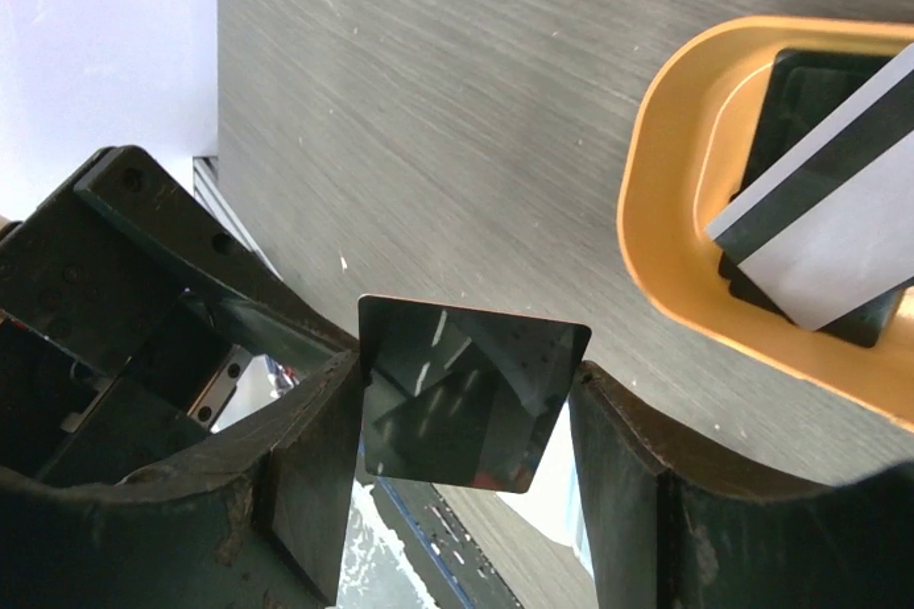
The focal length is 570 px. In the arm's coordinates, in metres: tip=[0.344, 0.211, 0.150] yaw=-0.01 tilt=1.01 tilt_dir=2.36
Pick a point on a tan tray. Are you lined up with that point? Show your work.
Tan tray: at (698, 111)
Spot straight below the gripper: (468, 368)
Error right in the image ≈ -0.007 m, ignoring height (the point only appears right of the landing spot because of the viewpoint)
Error up in the image ≈ 0.071 m
Image right, in the arm's axes = (cos(yaw), sin(yaw)) = (cos(-0.01), sin(-0.01)) = (1.000, -0.010)
Image up, in the arm's axes = (-sin(yaw), cos(yaw)) = (0.010, 1.000)
Move = error right · image right + error up · image up = -0.007 · (1.000, -0.010) + 0.071 · (0.010, 1.000) = (-0.006, 0.071) m
New position = tip + move = (0.344, 0.211) + (-0.006, 0.071) = (0.338, 0.282) m
Length of the move = √((-0.006)² + 0.071²) = 0.071 m
Lined up (within 0.02 m)? 0.071 ≥ 0.02, so no
